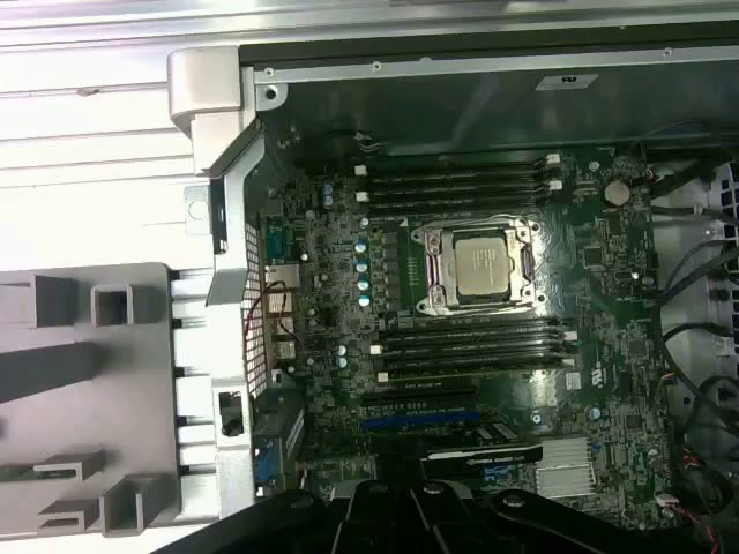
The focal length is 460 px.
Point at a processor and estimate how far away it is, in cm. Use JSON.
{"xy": [483, 264], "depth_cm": 35.3}
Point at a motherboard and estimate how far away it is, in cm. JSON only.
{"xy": [624, 289], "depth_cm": 36.1}
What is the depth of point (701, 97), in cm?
27.1
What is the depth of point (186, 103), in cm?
21.0
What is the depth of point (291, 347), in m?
0.34
